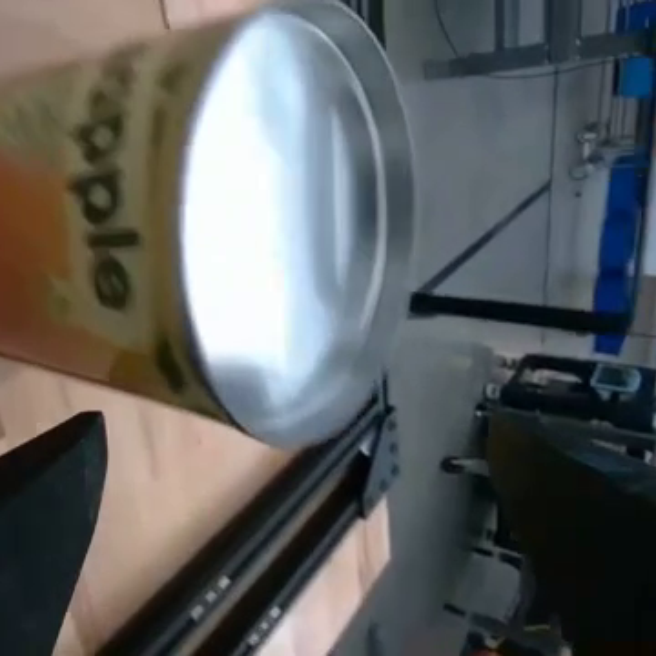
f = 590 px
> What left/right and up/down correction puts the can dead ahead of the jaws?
27mm to the left, then 43mm up
